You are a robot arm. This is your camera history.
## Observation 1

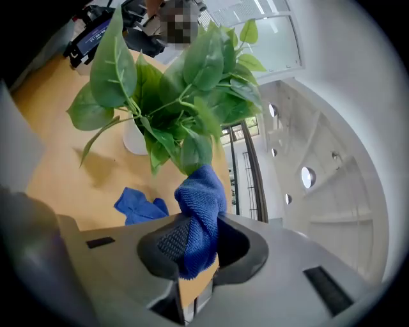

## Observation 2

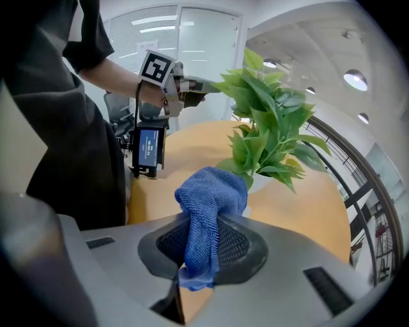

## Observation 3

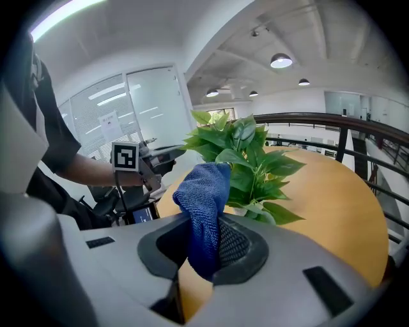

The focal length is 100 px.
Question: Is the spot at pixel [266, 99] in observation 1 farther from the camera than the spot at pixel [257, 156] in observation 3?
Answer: yes

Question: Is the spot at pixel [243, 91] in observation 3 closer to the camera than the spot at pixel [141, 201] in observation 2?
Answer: no

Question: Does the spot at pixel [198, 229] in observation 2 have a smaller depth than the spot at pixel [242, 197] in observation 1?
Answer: yes

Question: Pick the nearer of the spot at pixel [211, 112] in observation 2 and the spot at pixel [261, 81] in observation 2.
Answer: spot at pixel [261, 81] in observation 2

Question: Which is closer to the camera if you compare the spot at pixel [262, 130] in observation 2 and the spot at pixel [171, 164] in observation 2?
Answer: spot at pixel [262, 130] in observation 2

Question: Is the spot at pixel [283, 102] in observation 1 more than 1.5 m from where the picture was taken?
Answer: yes

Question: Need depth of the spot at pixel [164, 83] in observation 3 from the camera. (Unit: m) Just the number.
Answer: 1.45

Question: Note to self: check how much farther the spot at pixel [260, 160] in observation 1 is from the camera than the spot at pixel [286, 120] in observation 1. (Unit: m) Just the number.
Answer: 2.73

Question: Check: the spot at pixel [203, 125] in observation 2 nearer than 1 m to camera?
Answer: yes

